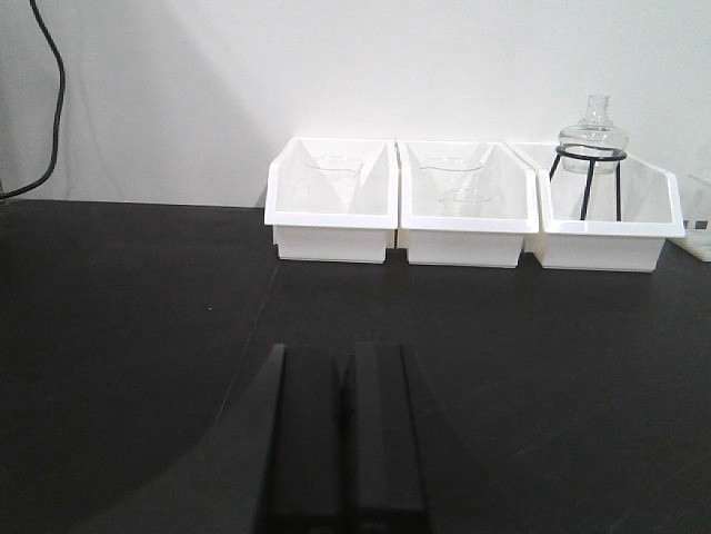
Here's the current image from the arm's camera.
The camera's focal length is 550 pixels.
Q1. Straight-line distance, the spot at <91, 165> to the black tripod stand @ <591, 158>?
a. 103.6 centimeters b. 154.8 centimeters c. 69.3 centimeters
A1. c.

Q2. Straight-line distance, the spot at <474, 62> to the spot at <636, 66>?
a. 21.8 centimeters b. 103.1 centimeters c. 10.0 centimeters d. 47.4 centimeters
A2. a.

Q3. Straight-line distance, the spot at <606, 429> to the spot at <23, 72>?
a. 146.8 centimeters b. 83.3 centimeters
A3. b.

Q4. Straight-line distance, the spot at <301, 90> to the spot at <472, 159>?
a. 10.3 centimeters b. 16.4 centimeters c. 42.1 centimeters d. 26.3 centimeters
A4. d.

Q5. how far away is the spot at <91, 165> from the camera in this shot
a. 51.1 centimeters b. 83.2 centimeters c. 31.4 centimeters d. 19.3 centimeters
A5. b.

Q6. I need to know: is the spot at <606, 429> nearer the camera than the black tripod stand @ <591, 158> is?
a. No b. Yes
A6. b.

